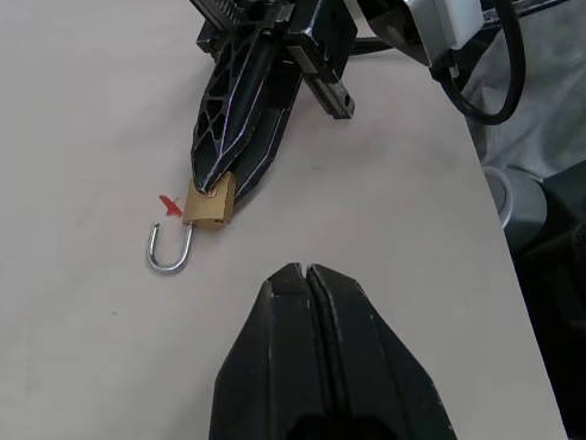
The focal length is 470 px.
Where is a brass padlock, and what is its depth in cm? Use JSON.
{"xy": [210, 212], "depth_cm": 18.9}
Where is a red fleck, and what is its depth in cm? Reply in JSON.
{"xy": [173, 210], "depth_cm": 19.9}
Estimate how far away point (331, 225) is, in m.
0.196
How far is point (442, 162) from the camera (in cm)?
22.2
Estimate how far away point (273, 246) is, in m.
0.190
